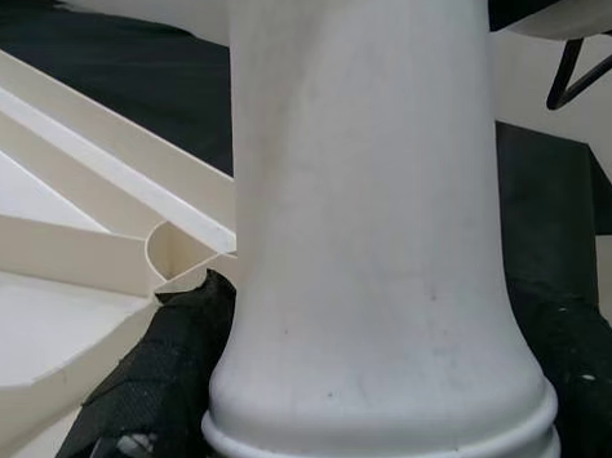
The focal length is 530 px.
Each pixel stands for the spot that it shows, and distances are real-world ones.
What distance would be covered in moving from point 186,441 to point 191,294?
2.7 cm

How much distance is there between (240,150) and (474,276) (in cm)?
3.4

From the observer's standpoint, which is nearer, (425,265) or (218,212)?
(425,265)

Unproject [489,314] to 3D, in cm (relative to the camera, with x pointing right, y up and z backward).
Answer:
(2.2, -1.0, -6.3)

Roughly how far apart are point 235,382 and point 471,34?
0.052m

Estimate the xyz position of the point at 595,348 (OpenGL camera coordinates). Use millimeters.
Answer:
(38, -16, -67)

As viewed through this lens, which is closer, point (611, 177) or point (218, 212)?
point (218, 212)

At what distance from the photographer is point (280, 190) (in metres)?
0.064

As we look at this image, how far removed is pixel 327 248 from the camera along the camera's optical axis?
61 millimetres

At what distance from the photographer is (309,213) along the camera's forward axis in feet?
0.203

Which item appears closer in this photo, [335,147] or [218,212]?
[335,147]

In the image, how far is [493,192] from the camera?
66mm

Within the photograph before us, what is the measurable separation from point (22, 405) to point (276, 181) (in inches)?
6.11

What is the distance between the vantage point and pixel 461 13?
6.2 cm

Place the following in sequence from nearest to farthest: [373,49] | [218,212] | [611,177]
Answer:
[373,49]
[218,212]
[611,177]

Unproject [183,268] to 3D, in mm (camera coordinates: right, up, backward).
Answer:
(-56, -19, -240)

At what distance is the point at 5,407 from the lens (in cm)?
17.1

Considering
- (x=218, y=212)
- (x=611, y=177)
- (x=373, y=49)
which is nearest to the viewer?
(x=373, y=49)

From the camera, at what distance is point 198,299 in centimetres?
8.4

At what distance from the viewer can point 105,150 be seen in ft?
1.106

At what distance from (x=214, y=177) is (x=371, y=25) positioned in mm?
248

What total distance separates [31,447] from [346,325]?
0.156m

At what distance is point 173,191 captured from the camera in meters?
0.312
